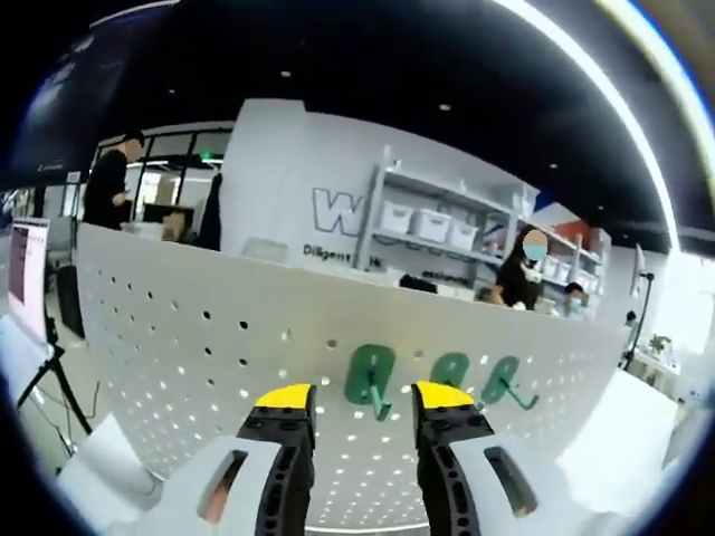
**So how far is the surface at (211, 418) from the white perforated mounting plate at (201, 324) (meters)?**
They're about 0.084 meters apart.

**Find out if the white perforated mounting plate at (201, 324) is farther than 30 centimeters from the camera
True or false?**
false

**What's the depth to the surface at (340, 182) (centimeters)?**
244.6 centimeters, roughly.

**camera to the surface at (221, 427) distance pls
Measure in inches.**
Close to 5.3 inches.

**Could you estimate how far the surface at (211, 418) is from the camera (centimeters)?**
13.2 centimeters from the camera.

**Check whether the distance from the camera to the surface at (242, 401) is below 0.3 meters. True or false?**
true

